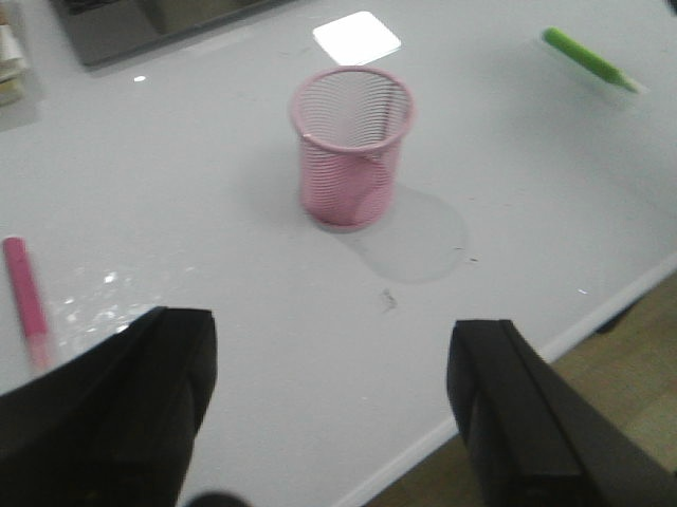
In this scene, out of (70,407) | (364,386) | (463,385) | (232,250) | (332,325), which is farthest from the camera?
(232,250)

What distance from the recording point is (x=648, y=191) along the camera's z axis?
0.450 metres

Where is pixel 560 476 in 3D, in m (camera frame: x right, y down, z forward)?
(0.030, 0.033, 0.071)

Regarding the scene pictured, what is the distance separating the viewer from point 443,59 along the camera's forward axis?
1.811 ft

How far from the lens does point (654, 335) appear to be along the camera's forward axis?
116.3cm

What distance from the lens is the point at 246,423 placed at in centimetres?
34.3

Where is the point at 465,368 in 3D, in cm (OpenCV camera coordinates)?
(2.4, 2.6, 9.9)

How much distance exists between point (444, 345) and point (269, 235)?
0.538ft

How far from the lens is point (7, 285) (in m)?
0.400

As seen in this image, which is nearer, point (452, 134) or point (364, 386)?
point (364, 386)

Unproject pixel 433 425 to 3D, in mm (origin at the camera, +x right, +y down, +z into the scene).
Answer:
(61, 128, 342)

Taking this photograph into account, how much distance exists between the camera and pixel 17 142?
48.6cm

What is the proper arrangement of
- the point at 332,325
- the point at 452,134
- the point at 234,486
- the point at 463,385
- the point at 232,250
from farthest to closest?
the point at 452,134, the point at 232,250, the point at 332,325, the point at 234,486, the point at 463,385

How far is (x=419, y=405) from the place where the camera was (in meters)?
0.349

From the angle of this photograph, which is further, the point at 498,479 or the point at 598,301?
the point at 598,301

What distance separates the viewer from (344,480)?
0.324 metres

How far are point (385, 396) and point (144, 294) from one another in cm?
19.6

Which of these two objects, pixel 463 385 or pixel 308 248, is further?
pixel 308 248

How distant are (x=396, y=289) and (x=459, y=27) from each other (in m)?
0.341

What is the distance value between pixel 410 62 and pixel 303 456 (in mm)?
400

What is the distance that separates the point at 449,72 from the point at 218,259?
308mm

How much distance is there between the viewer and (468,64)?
54.6 cm

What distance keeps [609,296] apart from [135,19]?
1.786 ft
